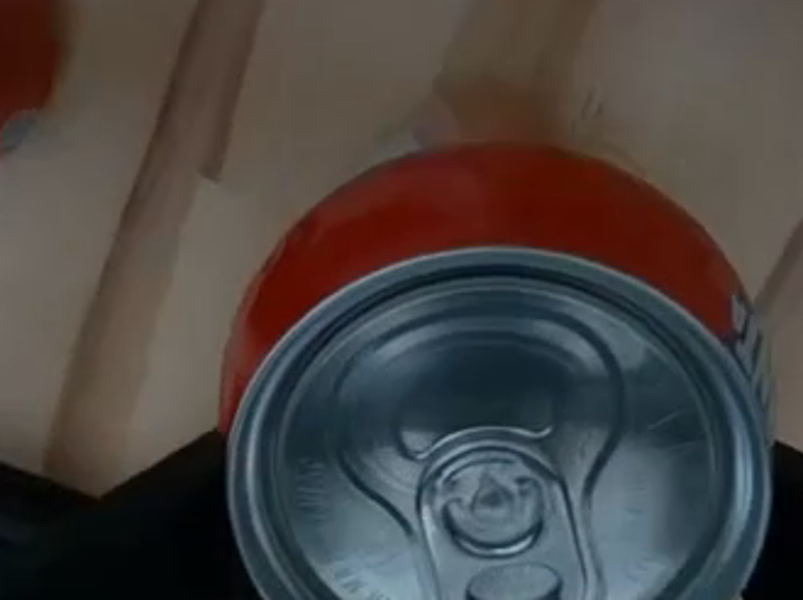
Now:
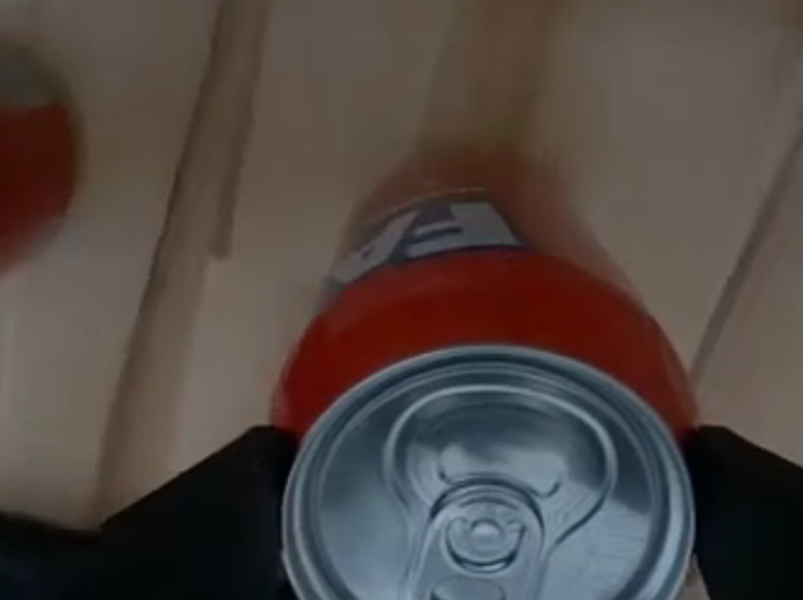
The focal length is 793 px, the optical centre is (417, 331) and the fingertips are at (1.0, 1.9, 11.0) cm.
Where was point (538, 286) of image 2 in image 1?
[573, 181]
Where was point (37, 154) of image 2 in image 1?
[9, 29]
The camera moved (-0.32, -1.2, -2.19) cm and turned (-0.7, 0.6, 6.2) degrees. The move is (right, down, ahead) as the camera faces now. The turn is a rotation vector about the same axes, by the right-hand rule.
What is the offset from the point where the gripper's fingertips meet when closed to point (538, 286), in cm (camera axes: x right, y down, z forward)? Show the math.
In image 1: (573, 181)
Lens distortion: small
With the camera's turn undone = (573, 181) rotated by (0.7, -0.6, -6.2) degrees = (547, 156)
Shift in y = 156 - 286 = -130 px
Pixels from centre = 156 - 331 = -175 px
Depth = (focal length * move down - pixels from centre * move ahead) / shift = (793 * (-1.2) - (-175) * (-2.19)) / (-130) = (-951.6 - 383.25) / (-130) = -1334.85 / (-130) = 10.3 cm
Right of the camera = (x - centre x) * depth / focal length = (538 - 417) * 10.3 / 793 = 1.6 cm
Down from the camera = (y - centre y) * depth / focal length = (286 - 331) * 10.3 / 793 = -0.6 cm
From the fingertips = (right, down, depth) - fingertips = (1.6, -0.6, 10.3) - (1.0, 1.9, 11.0) = (0.6, -2.5, -0.7) cm
Is that point where the fingertips would close? no
